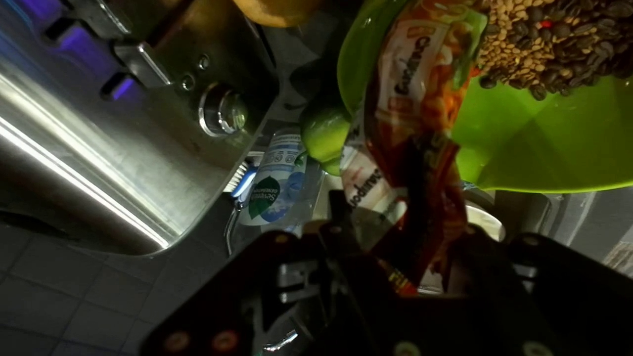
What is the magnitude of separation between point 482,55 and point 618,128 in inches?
3.73

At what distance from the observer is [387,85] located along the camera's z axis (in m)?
0.152

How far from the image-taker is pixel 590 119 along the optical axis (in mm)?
241

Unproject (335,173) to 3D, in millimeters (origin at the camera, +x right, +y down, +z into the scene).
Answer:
(16, -4, 330)

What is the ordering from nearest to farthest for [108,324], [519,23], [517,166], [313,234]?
[313,234], [519,23], [517,166], [108,324]

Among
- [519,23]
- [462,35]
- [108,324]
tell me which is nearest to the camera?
[462,35]

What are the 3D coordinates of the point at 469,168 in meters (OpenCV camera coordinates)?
(0.122, -0.008, 0.290)

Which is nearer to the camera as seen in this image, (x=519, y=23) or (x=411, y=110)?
(x=411, y=110)

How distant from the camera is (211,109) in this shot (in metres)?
0.242

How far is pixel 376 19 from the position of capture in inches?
7.25

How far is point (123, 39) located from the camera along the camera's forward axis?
176mm

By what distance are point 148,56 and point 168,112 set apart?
4.7cm

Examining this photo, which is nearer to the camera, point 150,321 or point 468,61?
point 468,61

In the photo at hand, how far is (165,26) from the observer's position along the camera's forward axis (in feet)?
0.677

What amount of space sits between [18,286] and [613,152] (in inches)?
21.65

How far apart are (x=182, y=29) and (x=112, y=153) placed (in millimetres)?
83

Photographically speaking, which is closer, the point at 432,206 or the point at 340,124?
the point at 432,206

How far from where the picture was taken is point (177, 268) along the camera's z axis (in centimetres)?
59.8

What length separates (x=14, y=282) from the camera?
0.388 meters

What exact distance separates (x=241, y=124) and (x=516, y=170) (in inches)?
8.03

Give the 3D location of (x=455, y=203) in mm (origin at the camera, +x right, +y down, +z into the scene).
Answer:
(49, 9, 129)

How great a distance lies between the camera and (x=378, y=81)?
154mm

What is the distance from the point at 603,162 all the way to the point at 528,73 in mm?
75
